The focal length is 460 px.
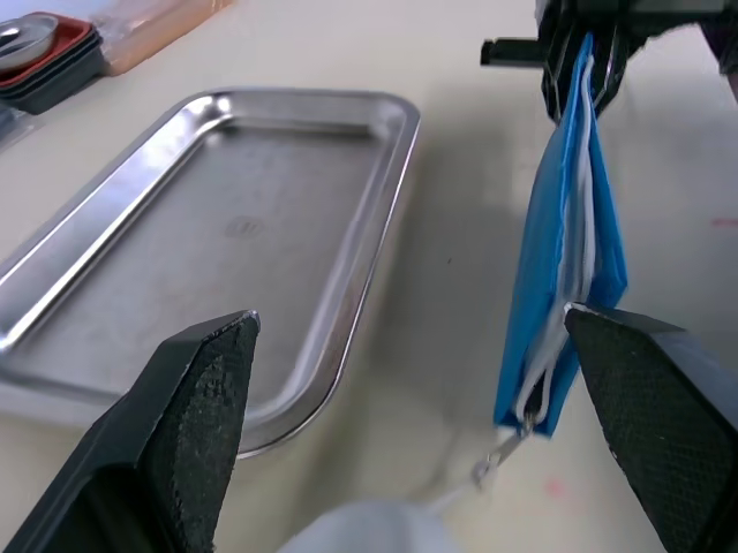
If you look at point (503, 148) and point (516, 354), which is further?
point (503, 148)

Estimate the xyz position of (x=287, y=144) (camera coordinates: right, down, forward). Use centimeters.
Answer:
(-7.0, -10.8, 37.4)

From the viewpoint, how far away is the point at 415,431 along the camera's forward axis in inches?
7.84

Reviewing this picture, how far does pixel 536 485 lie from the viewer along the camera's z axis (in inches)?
7.06

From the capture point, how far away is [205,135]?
39.7 cm

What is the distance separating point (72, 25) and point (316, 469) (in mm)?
541

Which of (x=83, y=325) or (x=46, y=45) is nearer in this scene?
(x=83, y=325)

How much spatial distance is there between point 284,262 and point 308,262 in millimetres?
16

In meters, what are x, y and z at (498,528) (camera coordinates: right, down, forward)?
(0.048, 0.096, 0.170)

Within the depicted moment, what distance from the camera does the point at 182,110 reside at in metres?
0.380

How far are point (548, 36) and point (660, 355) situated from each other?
0.235 metres

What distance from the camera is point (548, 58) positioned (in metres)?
0.239

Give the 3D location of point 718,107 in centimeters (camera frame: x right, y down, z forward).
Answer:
(27.2, -13.2, 35.2)

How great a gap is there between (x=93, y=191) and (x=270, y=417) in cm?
22.1

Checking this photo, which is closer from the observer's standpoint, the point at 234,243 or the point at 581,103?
the point at 581,103

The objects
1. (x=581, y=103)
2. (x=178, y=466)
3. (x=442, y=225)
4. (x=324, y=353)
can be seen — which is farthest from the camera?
(x=442, y=225)

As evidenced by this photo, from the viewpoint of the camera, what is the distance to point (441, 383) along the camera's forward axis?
213 millimetres

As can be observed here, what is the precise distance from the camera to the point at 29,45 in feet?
1.488

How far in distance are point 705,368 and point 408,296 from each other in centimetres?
18.5

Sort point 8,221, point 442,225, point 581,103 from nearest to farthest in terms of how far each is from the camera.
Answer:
point 581,103, point 442,225, point 8,221

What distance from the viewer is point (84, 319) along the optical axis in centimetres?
26.7

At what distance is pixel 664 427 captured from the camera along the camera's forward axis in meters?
0.069

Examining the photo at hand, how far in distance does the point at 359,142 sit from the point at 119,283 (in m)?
0.202
